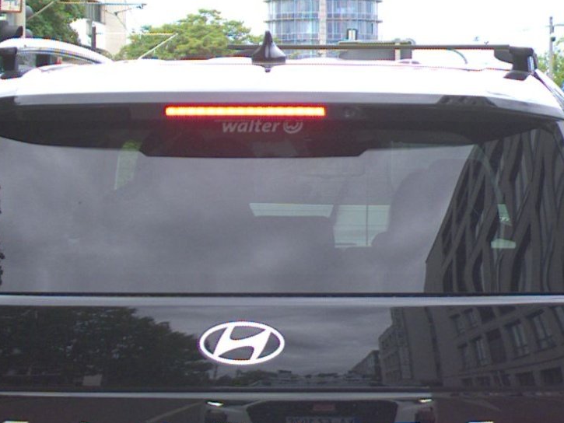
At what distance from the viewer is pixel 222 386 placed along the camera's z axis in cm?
511

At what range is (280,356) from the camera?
507 cm

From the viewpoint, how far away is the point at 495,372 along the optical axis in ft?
17.1

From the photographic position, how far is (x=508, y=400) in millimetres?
5212

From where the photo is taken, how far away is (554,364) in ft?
17.1

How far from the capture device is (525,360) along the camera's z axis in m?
5.16

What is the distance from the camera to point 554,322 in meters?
5.20

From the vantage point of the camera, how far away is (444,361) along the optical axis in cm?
561
